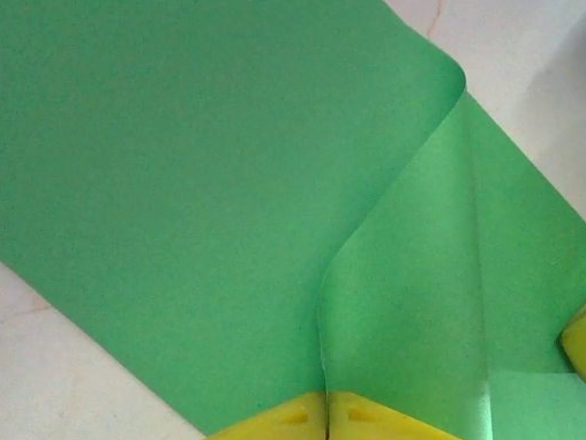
<question>How far does the hand need to go straight ahead to be even with the sheet @ (171, 179)? A rough figure will do. Reply in plain English.</question>
<answer>About 22 mm.</answer>
<question>For the fingers to point straight at the sheet @ (171, 179), how much horizontal and vertical travel is needed? A rough figure will do. Reply in plain English.</question>
<answer>Go 33 mm left and 44 mm up.</answer>
